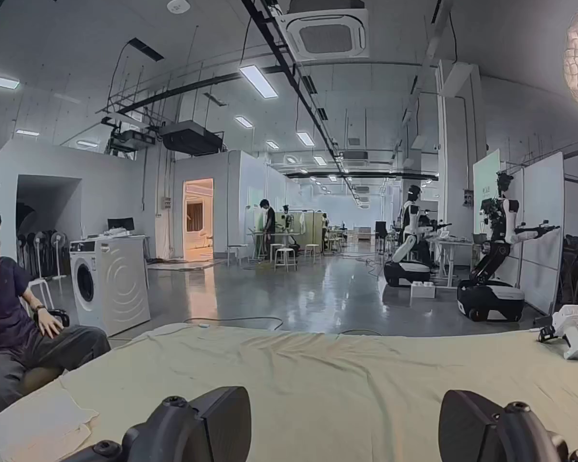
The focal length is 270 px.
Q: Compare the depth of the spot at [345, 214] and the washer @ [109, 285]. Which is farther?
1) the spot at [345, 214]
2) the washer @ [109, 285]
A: 1
